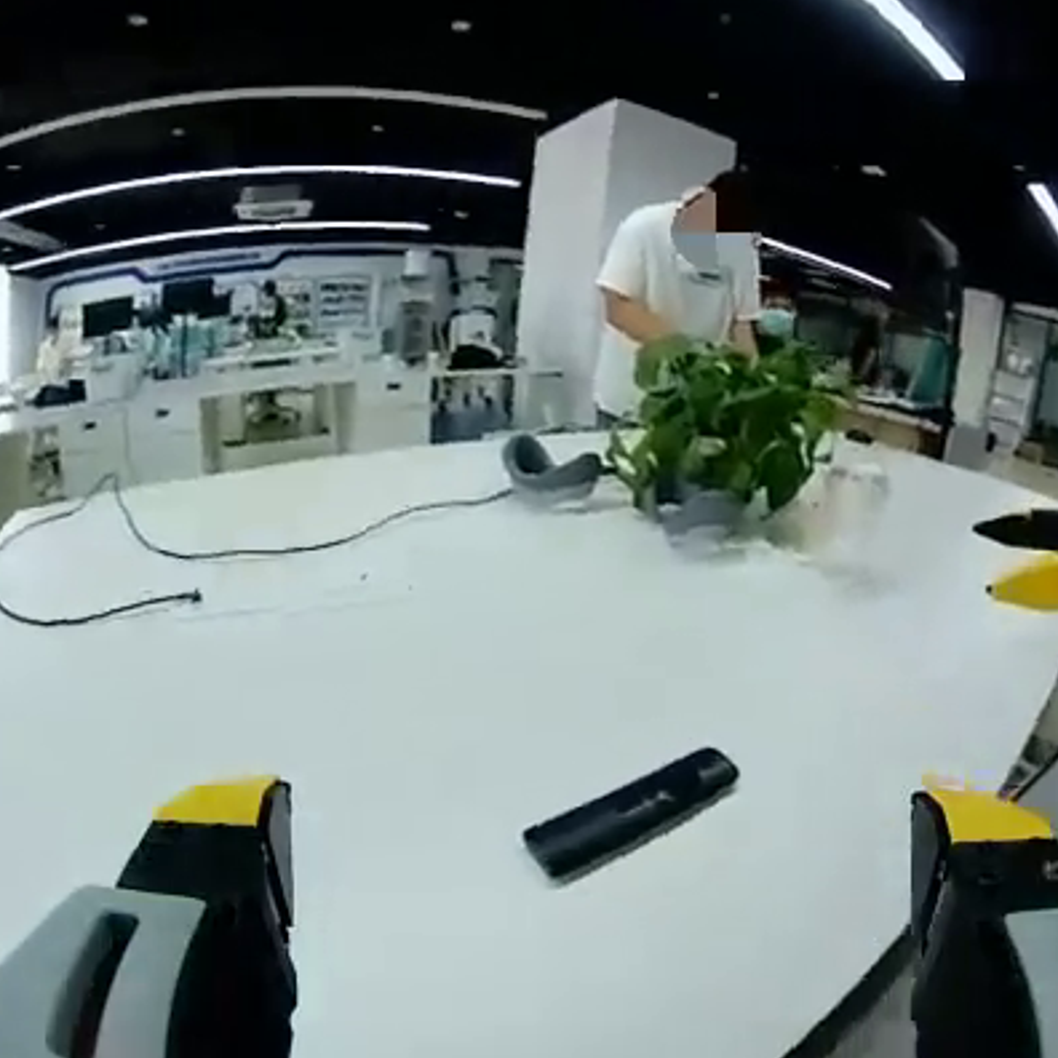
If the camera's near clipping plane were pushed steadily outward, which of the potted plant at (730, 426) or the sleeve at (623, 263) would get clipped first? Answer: the potted plant
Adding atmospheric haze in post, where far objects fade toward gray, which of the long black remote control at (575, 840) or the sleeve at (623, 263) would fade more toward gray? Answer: the sleeve
